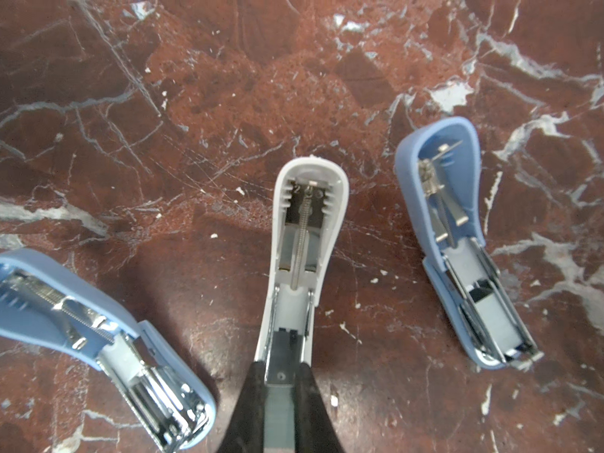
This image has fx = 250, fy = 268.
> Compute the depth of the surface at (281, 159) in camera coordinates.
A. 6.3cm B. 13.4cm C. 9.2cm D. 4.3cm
B
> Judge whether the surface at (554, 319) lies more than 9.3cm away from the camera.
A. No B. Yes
B
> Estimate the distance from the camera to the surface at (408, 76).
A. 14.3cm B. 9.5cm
A
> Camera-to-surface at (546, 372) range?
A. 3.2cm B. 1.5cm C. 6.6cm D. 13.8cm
D
